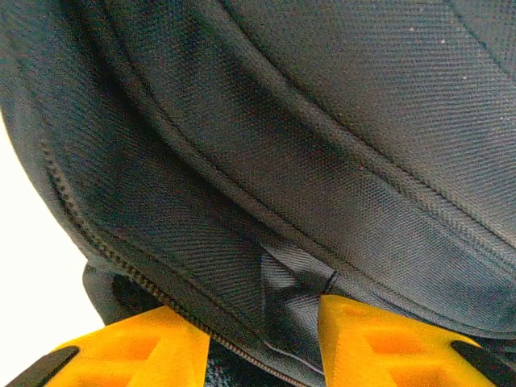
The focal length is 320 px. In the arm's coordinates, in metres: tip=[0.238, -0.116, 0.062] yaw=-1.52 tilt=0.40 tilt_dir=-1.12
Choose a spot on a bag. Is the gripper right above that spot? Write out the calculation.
Bag: pixel (244, 159)
Going straight down, the gripper lands at: (263, 311)
Offset right in the image ≈ -0.008 m
Offset up in the image ≈ 0.046 m
Image right, in the arm's axes = (cos(yaw), sin(yaw)) = (cos(-1.52), sin(-1.52)) = (0.051, -0.999)
Image up, in the arm's axes = (-sin(yaw), cos(yaw)) = (0.999, 0.051)
Move = offset right × image right + offset up × image up = -0.008 × (0.051, -0.999) + 0.046 × (0.999, 0.051) = (0.046, 0.010) m
New position = tip + move = (0.238, -0.116) + (0.046, 0.010) = (0.284, -0.106) m
Distance to move = √(0.046² + 0.010²) = 0.047 m
Lined up (within 0.02 m)? 0.047 ≥ 0.02, so no
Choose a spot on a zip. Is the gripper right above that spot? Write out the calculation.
Zip: pixel (58, 179)
Going straight down, the gripper lands at: (263, 311)
Offset right in the image ≈ -0.043 m
Offset up in the image ≈ 0.047 m
Image right, in the arm's axes = (cos(yaw), sin(yaw)) = (cos(-1.52), sin(-1.52)) = (0.051, -0.999)
Image up, in the arm's axes = (-sin(yaw), cos(yaw)) = (0.999, 0.051)
Move = offset right × image right + offset up × image up = -0.043 × (0.051, -0.999) + 0.047 × (0.999, 0.051) = (0.045, 0.045) m
New position = tip + move = (0.238, -0.116) + (0.045, 0.045) = (0.283, -0.071) m
Distance to move = √(0.045² + 0.045²) = 0.064 m
Lined up (within 0.02 m)? 0.064 ≥ 0.02, so no
